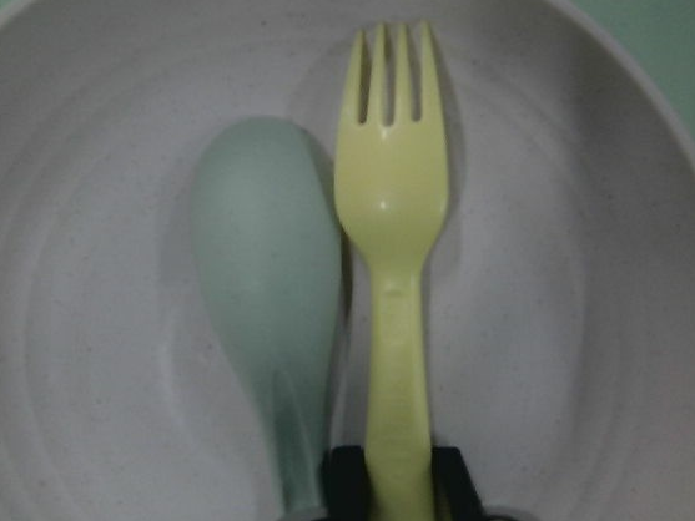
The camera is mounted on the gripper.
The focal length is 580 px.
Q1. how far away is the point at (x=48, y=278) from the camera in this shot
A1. About 14.9 cm.

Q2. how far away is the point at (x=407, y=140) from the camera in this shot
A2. About 13.2 cm.

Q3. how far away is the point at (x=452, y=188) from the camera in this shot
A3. About 14.9 cm.

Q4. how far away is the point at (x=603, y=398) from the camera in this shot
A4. About 15.1 cm.

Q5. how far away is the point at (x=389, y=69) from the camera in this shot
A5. About 13.6 cm.

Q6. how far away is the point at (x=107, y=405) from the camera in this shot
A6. About 15.6 cm.

